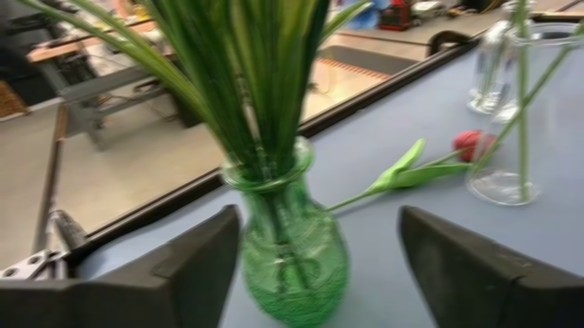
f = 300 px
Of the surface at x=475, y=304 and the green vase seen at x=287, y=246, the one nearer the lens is the surface at x=475, y=304.
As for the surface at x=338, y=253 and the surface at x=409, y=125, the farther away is the surface at x=409, y=125.
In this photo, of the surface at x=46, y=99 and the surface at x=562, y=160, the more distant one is the surface at x=46, y=99.
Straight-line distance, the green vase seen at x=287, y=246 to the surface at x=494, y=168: 22 centimeters.
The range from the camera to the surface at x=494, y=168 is 27 centimeters.
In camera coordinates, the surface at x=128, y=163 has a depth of 223 centimeters.
